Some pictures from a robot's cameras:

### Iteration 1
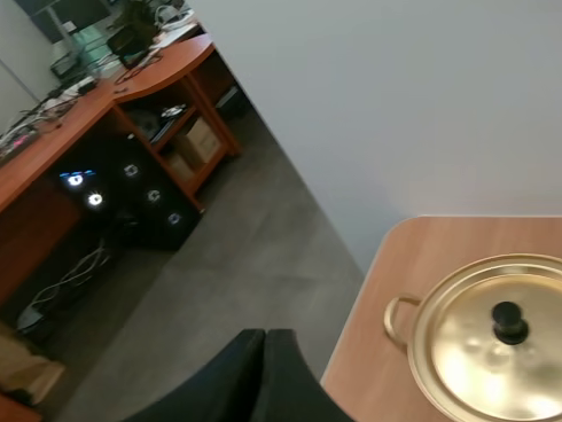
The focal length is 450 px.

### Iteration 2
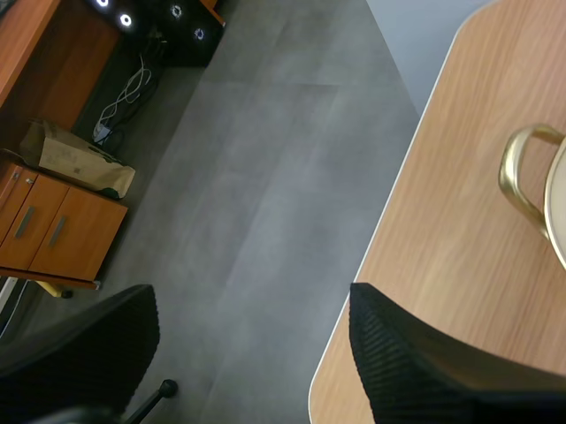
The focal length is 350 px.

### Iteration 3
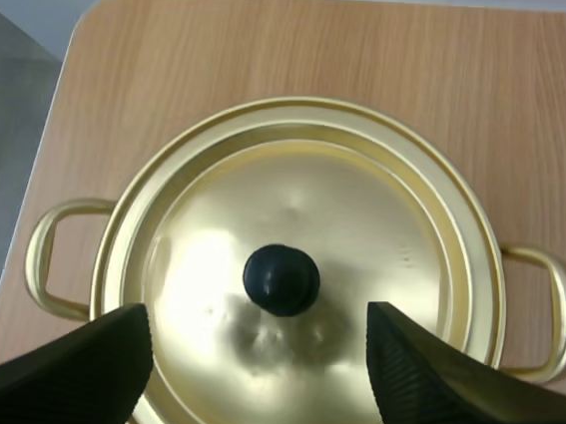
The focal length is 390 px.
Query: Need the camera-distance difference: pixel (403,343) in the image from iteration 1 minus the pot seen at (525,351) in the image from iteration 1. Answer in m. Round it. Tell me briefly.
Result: 0.06 meters farther.
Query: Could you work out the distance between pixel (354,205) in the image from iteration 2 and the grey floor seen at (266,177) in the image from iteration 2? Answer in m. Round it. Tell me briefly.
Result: About 0.42 meters apart.
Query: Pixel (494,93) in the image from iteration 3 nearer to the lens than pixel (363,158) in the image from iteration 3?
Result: No
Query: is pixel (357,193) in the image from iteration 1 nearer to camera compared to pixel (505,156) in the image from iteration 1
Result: No
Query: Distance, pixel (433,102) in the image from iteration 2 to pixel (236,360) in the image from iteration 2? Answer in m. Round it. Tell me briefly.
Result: 1.12 meters
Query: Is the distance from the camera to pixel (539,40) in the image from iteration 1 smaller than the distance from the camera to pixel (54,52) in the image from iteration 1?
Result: Yes
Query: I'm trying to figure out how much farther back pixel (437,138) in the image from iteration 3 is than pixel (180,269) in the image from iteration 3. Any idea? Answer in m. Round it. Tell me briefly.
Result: Around 0.07 meters deeper.
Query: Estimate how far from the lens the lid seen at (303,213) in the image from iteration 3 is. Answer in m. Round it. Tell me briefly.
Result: The camera is 0.17 meters from the lid seen at (303,213) in the image from iteration 3.
